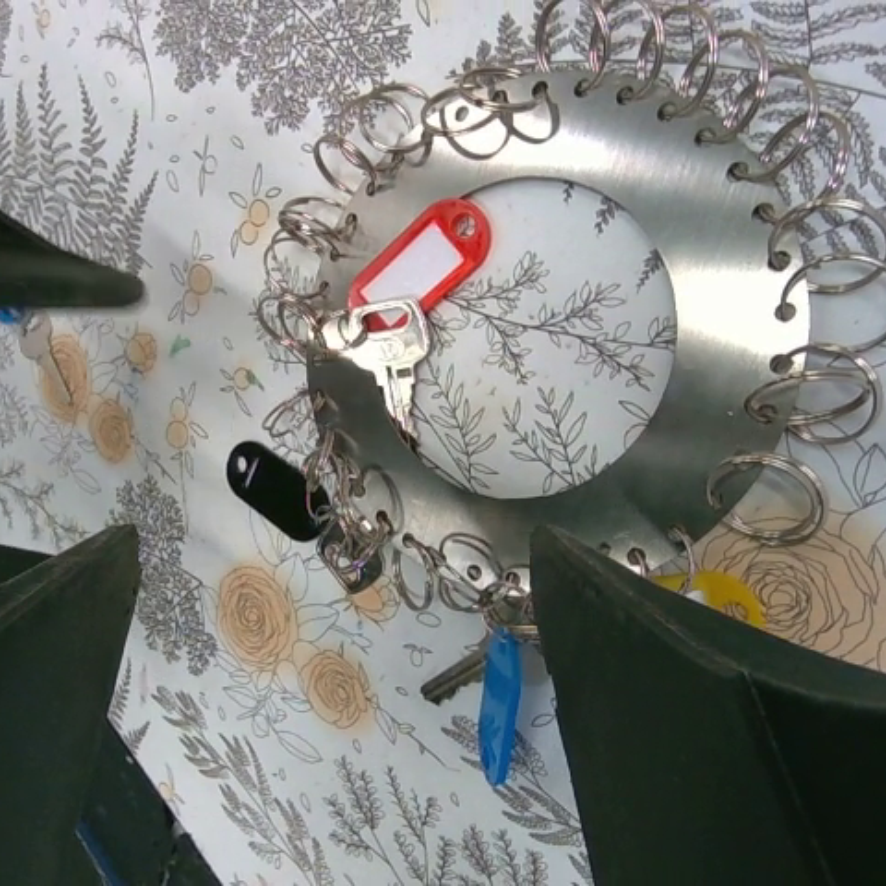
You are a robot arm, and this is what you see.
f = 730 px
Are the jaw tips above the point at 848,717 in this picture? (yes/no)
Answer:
Yes.
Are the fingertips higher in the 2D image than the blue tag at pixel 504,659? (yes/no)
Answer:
Yes.
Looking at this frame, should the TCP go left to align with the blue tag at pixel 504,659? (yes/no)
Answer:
No.
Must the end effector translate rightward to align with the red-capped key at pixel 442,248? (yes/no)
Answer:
Yes.
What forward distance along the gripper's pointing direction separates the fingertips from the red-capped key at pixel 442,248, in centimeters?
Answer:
I'd say 9.7 cm.
